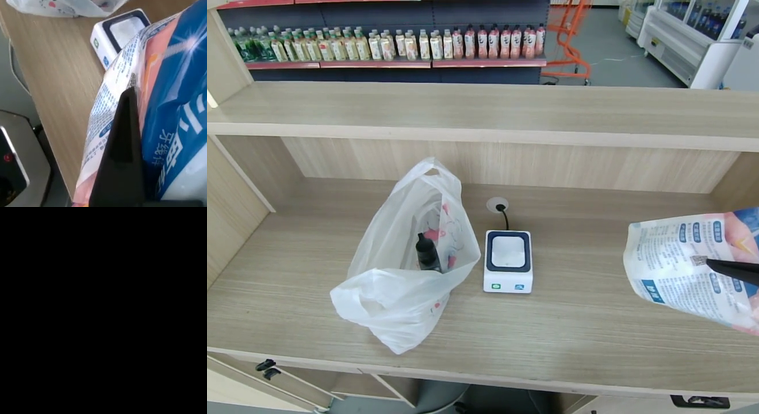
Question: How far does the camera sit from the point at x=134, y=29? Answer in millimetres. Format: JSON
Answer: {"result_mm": 431}

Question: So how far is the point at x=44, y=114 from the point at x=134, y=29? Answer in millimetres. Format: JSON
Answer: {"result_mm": 239}

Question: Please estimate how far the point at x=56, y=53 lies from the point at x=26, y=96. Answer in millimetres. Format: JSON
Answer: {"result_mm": 734}

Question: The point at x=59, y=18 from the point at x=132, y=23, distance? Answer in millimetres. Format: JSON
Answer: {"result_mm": 164}

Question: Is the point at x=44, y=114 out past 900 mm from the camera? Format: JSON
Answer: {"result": false}

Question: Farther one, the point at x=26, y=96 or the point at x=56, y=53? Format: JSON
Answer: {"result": "point at x=26, y=96"}

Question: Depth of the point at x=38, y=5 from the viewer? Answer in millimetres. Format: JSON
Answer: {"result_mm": 459}

